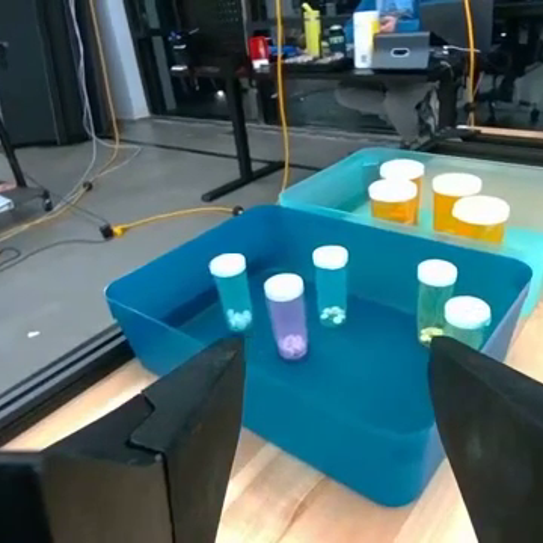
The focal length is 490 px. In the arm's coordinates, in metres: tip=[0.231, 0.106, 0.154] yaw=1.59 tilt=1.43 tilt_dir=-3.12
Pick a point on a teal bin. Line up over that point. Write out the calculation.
Teal bin: pixel (358, 445)
Going straight down, the gripper lands: below the picture
Gap right in the picture ≈ 0.016 m
Gap up in the picture ≈ 0.087 m
Picture right, in the arm's axes = (cos(yaw), sin(yaw)) = (cos(1.59), sin(1.59)) = (-0.019, 1.000)
Picture up, in the arm's axes = (-sin(yaw), cos(yaw)) = (-1.000, -0.019)
Move = gap right * picture right + gap up * picture up = 0.016 * (-0.019, 1.000) + 0.087 * (-1.000, -0.019) = (-0.087, 0.014) m
Target = tip + move = (0.231, 0.106) + (-0.087, 0.014) = (0.144, 0.120) m
Length of the move = sqrt((-0.087)^2 + 0.014^2) = 0.088 m
Already lined up (within 0.02 m)? 0.088 >= 0.02, so no
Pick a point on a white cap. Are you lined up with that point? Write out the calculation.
White cap: pixel (284, 285)
Going straight down, the gripper lands: below the picture
Gap right in the picture ≈ -0.022 m
Gap up in the picture ≈ 0.213 m
Picture right, in the arm's axes = (cos(yaw), sin(yaw)) = (cos(1.59), sin(1.59)) = (-0.019, 1.000)
Picture up, in the arm's axes = (-sin(yaw), cos(yaw)) = (-1.000, -0.019)
Move = gap right * picture right + gap up * picture up = -0.022 * (-0.019, 1.000) + 0.213 * (-1.000, -0.019) = (-0.213, -0.026) m
Target = tip + move = (0.231, 0.106) + (-0.213, -0.026) = (0.018, 0.080) m
Length of the move = sqrt((-0.213)^2 + (-0.026)^2) = 0.215 m
Lined up (within 0.02 m)? 0.215 >= 0.02, so no
